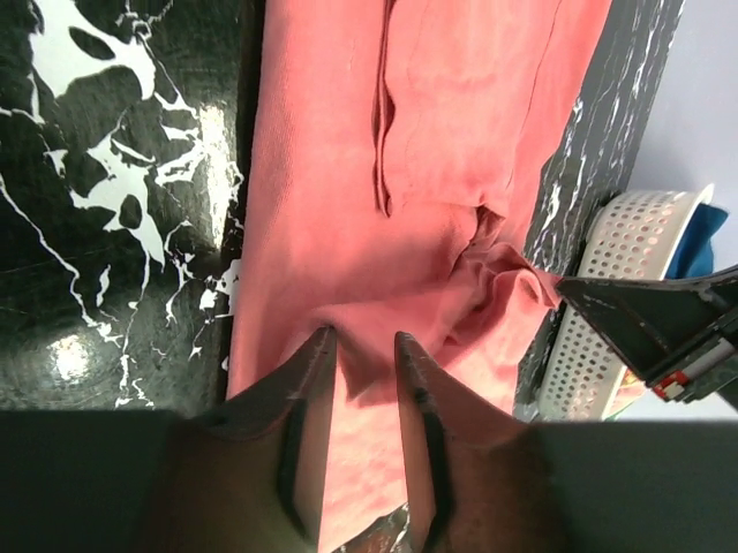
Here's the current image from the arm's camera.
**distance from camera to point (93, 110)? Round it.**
0.11 m.

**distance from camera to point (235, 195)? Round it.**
0.15 m.

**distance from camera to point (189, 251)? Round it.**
0.15 m.

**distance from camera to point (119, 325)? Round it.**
0.14 m.

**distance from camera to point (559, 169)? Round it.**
0.37 m.

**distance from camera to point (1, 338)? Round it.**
0.11 m.

